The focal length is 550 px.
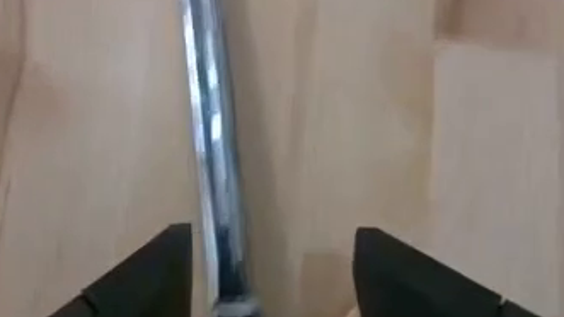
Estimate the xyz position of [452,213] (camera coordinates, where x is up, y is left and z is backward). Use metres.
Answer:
(-0.017, -0.053, -0.179)

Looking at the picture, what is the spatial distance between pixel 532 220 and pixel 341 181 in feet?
0.216

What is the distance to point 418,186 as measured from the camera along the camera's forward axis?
0.581ft

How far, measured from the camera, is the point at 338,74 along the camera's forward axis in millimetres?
176

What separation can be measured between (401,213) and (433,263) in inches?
3.33

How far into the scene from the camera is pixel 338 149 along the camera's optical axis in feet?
0.563

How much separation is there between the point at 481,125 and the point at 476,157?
11 mm

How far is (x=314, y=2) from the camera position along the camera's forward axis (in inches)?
7.02

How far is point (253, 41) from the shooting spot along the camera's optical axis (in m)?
0.170

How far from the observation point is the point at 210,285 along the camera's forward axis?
5.91 inches

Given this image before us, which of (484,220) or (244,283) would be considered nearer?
(244,283)

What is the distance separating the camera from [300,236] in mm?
163

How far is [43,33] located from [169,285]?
0.337ft

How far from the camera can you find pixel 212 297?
0.490 ft

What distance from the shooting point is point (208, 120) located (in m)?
0.156

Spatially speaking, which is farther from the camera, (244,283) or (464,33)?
(464,33)

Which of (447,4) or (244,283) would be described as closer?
(244,283)

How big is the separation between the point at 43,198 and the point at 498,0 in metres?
0.163

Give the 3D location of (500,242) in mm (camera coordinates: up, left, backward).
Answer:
(-27, -68, -182)

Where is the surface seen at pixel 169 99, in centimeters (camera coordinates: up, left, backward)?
(1.7, 3.3, -15.9)

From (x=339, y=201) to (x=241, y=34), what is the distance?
0.059 meters
